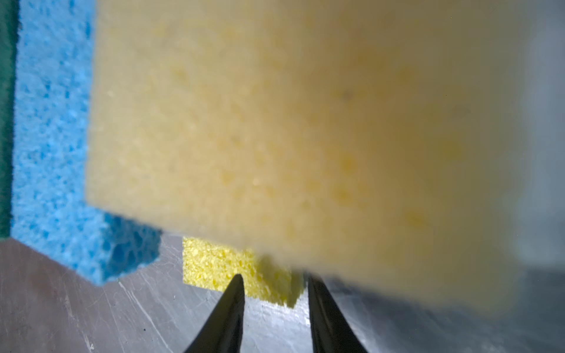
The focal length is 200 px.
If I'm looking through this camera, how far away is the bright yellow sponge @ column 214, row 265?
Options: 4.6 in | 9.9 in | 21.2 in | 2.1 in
4.6 in
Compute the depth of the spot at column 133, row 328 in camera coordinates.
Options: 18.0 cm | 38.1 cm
18.0 cm
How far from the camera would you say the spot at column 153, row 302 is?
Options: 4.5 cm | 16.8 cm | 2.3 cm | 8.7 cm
16.8 cm
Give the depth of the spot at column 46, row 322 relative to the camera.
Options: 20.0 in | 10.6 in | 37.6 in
10.6 in
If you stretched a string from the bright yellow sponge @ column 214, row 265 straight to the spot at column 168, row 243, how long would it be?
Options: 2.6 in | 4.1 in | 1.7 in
2.6 in
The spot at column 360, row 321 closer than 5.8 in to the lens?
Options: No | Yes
Yes
